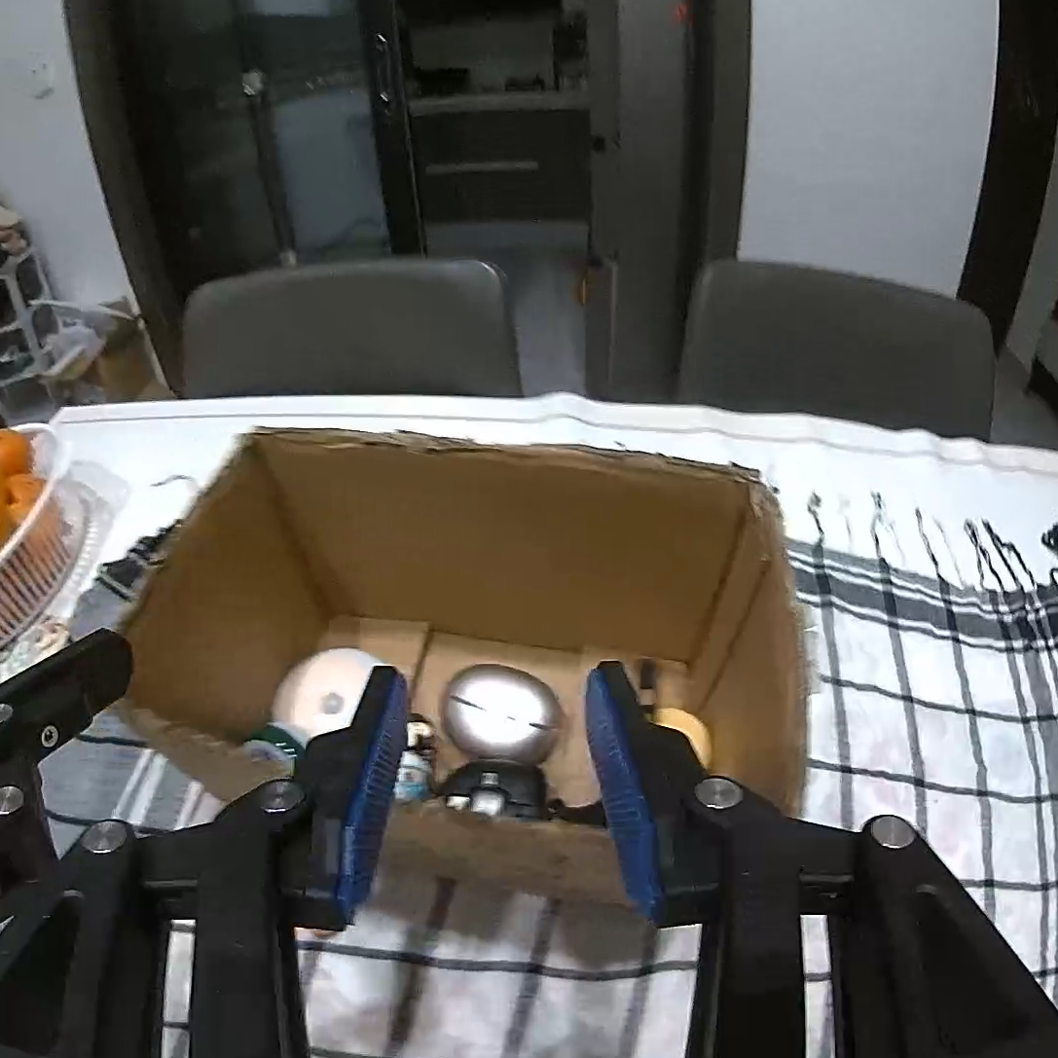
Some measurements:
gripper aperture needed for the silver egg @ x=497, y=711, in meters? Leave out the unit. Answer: 0.061
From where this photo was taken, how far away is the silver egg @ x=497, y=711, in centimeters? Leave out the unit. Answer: 28.8
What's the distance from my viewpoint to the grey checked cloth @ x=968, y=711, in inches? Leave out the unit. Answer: 11.0
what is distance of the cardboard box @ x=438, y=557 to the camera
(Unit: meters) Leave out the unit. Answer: 0.298
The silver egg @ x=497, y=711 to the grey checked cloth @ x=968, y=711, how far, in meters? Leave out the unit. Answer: 0.300
